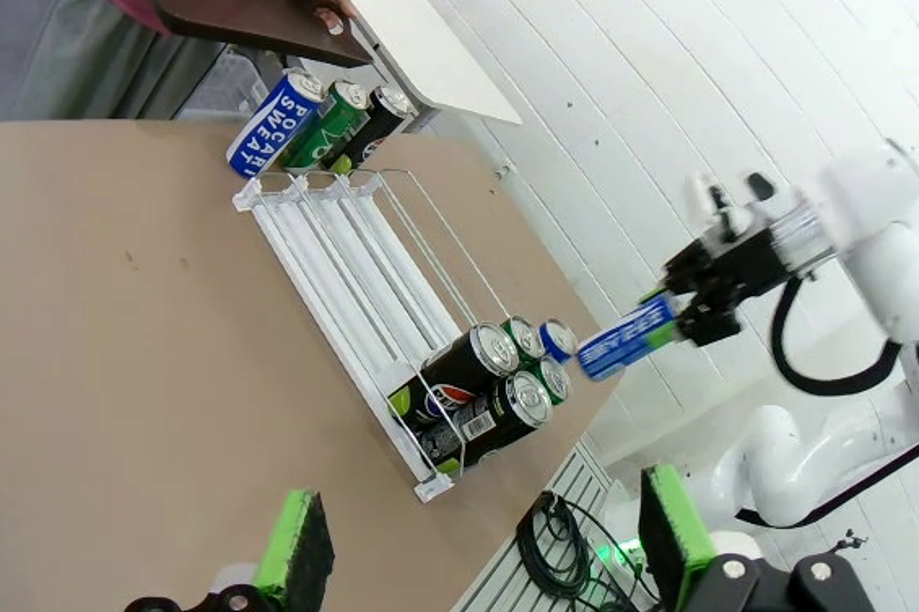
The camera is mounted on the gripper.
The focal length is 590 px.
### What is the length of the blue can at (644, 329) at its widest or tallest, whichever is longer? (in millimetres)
133 millimetres.

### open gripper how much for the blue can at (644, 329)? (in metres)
I'd say 0.048 metres.

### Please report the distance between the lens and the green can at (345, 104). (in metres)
That's 0.630 metres.

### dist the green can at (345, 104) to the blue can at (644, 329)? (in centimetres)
Close to 42.1 centimetres.

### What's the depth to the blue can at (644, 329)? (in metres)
About 0.636 metres.

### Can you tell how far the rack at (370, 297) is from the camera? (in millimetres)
Estimated at 671 millimetres.

